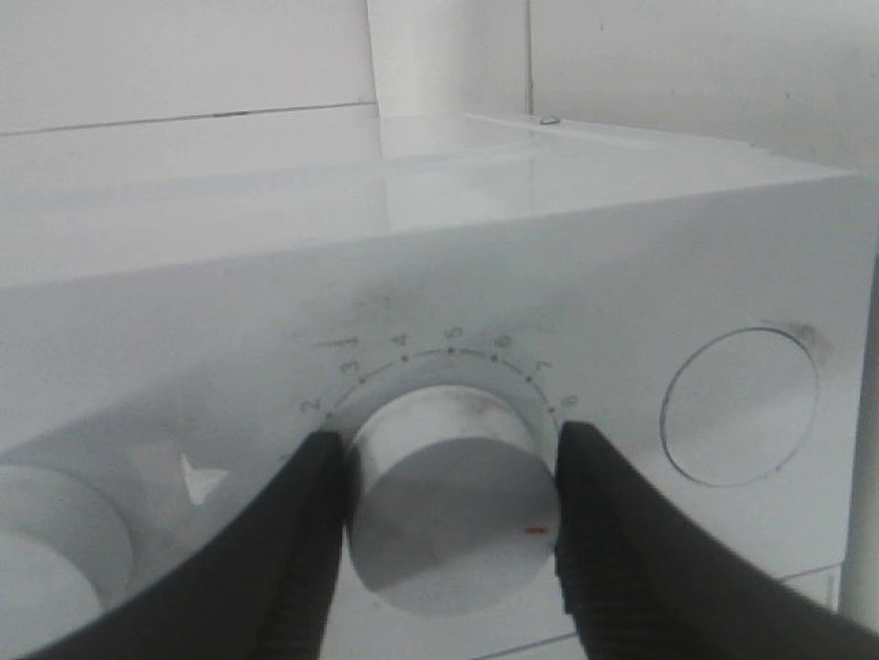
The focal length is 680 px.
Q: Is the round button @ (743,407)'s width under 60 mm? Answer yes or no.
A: Yes
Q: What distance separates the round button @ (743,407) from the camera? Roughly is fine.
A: Approximately 14 cm
